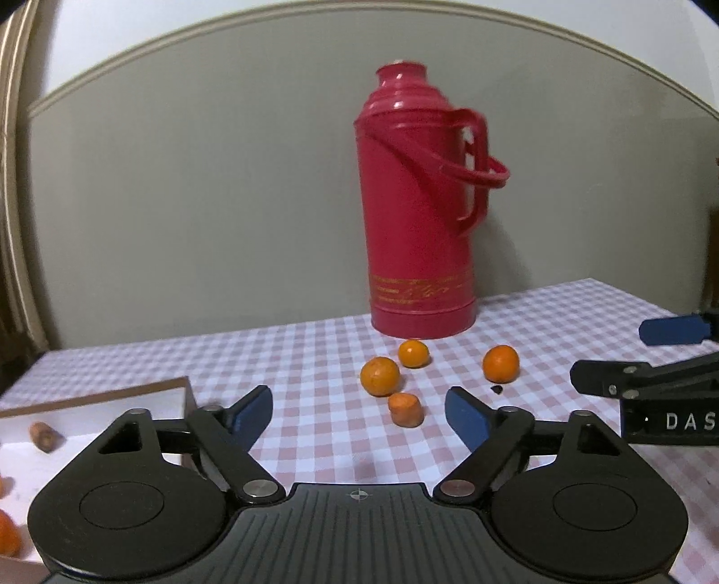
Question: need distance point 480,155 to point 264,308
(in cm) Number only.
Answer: 40.8

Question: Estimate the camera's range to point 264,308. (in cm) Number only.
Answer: 55.4

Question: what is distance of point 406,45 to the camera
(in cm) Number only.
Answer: 43.4

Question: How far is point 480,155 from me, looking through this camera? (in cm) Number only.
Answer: 33.6

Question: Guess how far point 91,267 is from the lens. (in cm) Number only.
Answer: 49.2

